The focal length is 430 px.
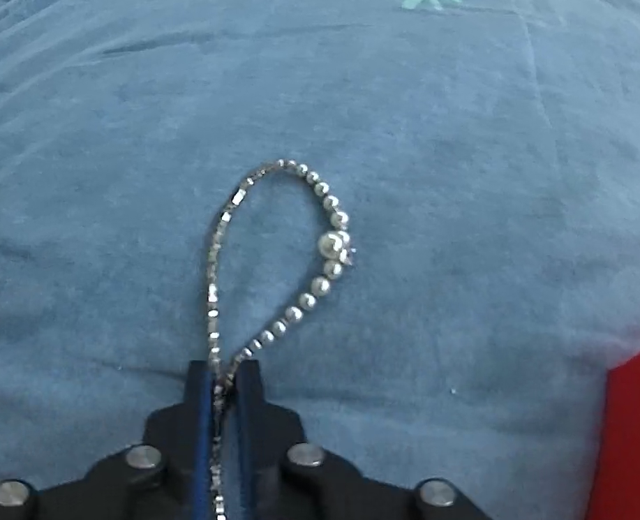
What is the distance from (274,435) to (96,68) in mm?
202

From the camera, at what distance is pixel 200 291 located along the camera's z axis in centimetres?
12.8

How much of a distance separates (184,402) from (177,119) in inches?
4.65

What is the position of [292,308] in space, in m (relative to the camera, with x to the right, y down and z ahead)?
(-0.008, 0.014, 0.124)

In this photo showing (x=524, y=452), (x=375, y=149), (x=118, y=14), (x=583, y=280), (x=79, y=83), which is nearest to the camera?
(x=524, y=452)

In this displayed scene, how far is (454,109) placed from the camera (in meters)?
0.162

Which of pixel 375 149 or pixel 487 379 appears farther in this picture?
pixel 375 149

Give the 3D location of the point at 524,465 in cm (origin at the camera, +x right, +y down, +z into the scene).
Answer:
(6.0, 5.5, 10.0)

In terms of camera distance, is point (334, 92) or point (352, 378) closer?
point (352, 378)

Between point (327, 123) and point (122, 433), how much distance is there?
0.425ft

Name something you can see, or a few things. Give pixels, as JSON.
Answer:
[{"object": "necklace", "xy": [285, 322]}]

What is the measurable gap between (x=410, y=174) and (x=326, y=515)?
0.113 meters

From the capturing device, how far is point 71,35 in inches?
8.33

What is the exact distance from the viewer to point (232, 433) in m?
0.108

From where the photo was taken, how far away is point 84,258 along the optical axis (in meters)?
0.134

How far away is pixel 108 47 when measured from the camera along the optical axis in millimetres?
197

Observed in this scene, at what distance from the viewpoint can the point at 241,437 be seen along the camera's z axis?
0.089 meters

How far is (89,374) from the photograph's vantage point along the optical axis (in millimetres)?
117
